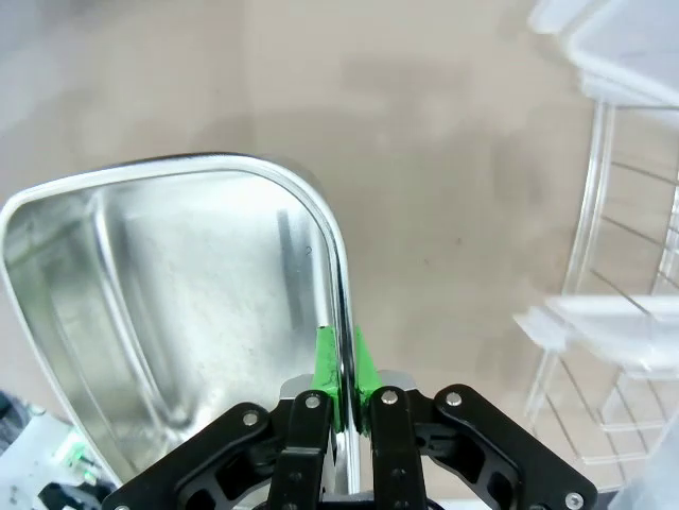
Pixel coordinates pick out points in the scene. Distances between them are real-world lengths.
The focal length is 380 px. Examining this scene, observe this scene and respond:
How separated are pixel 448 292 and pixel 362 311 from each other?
65mm

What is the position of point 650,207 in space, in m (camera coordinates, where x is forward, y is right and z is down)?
(0.224, 0.238, -0.043)

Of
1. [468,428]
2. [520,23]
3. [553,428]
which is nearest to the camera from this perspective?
[468,428]

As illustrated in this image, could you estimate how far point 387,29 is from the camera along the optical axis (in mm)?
210

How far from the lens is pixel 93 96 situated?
0.811ft

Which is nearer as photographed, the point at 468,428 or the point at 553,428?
the point at 468,428

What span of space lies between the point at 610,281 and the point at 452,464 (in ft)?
0.787

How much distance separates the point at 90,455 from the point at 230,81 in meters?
0.800

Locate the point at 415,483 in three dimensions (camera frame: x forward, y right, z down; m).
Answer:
(0.071, 0.016, 0.046)

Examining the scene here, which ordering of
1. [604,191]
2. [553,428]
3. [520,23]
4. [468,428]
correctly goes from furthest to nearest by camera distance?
[553,428] → [604,191] → [520,23] → [468,428]

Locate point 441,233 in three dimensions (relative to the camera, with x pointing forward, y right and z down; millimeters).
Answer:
(257, 70, -21)

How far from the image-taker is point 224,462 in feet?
0.280

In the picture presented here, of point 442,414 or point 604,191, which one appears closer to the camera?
point 442,414

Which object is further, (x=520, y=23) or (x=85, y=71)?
(x=85, y=71)

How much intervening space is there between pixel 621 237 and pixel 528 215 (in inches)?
3.30

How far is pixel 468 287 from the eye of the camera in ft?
0.883

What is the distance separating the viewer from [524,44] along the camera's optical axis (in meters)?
0.201

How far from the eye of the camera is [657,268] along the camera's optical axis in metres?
0.239

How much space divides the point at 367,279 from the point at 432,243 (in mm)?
53

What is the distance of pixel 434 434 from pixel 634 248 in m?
0.254

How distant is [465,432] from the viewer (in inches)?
3.56

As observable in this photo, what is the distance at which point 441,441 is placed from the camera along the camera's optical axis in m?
0.097

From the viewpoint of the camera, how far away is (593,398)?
29.2cm
